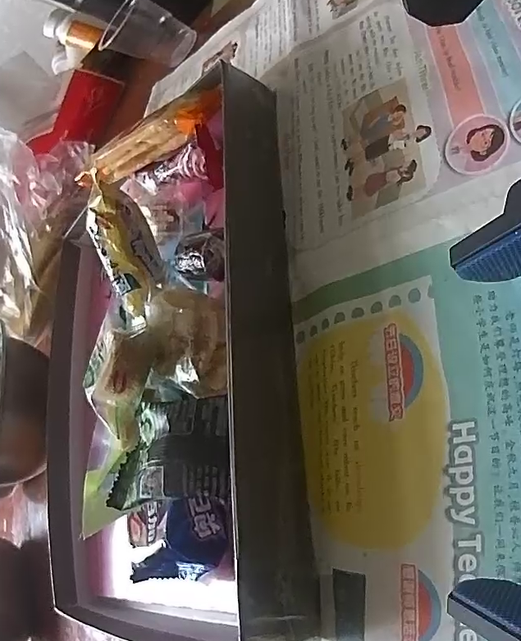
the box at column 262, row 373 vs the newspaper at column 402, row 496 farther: the box
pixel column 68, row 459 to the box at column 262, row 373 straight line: 22.3 cm
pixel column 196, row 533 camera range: 20.4 cm
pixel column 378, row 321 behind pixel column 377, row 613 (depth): 3.4 cm
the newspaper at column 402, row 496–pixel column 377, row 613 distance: 4.4 cm
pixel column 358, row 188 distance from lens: 21.5 cm
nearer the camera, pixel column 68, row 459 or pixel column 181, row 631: pixel column 181, row 631
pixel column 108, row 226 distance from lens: 23.7 cm
